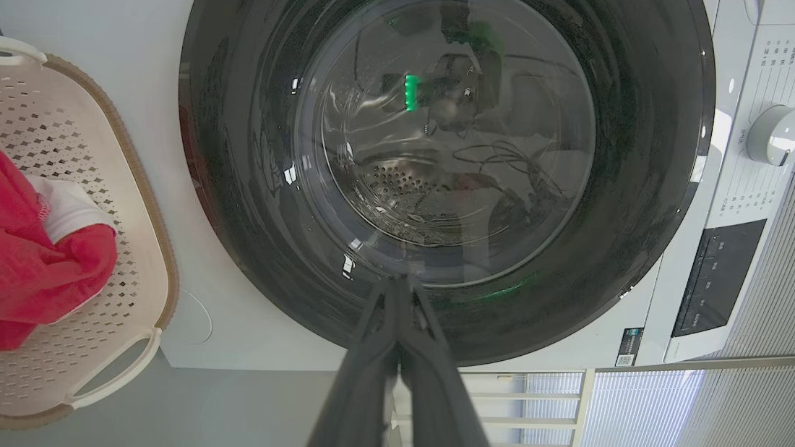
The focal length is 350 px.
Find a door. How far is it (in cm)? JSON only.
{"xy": [444, 150], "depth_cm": 34.7}
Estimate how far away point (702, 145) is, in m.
0.273
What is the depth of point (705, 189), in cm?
32.0
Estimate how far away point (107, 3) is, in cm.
29.5
